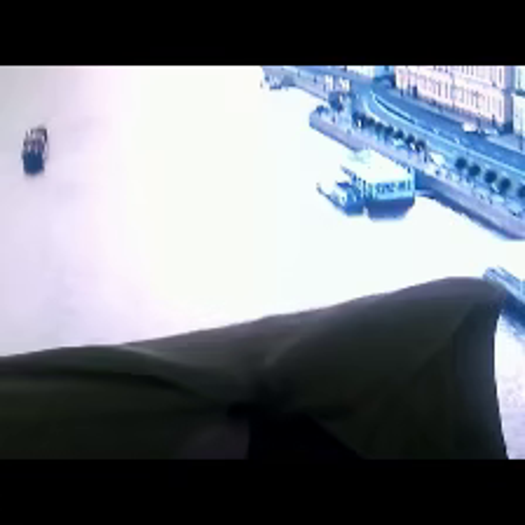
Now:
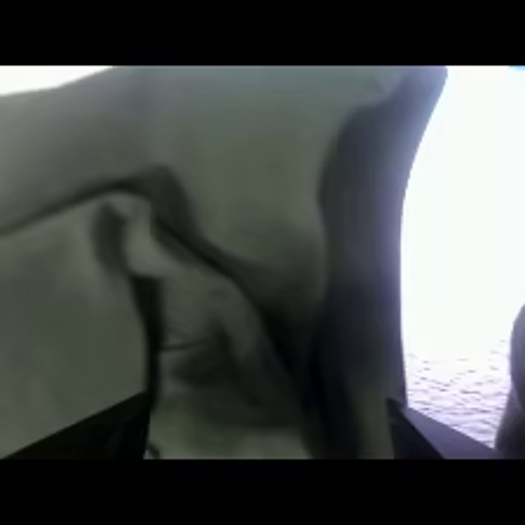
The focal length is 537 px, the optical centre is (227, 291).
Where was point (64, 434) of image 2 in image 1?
on the gripper
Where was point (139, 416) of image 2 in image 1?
on the gripper
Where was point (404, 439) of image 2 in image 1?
on the gripper
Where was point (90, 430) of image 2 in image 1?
on the gripper
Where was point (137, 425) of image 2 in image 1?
on the gripper
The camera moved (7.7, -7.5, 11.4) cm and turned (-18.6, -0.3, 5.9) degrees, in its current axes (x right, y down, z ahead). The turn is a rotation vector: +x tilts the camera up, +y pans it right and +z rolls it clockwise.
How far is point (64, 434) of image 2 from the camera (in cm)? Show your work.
In image 1: it moves with the camera, so can't triangulate
Depth by eye: about 12.6 cm
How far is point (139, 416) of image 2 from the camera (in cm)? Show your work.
In image 1: it moves with the camera, so can't triangulate
Depth by eye: about 15.0 cm
